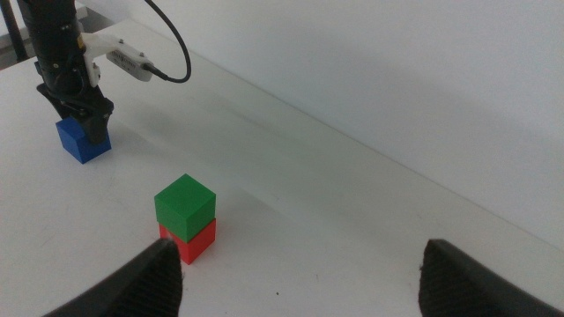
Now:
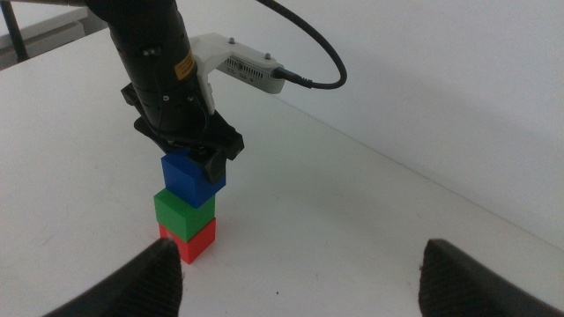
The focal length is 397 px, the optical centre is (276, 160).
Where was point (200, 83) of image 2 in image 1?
moved
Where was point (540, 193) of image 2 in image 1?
[540, 193]
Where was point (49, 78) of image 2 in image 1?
hidden
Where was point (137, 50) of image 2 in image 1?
moved
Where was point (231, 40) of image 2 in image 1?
moved
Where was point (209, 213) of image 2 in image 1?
[209, 214]
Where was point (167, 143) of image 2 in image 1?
moved
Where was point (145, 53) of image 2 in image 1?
moved
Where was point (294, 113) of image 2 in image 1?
[294, 113]
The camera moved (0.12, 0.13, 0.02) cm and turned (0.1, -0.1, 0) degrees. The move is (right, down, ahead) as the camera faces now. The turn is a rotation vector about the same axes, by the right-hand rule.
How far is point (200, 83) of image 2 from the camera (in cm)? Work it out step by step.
Same point in image 1: it moved, so can't triangulate
Estimated depth ≈ 33.1 cm
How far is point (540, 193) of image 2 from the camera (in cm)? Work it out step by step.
Same point in image 1: (540, 193)
Lens distortion: small
Without the rotation = (540, 193) rotated by (-0.1, 0.1, 0) degrees = (541, 194)
Parallax in x = 541 - 540 = 1 px, too small to triangulate
Estimated depth ≈ 61.0 cm
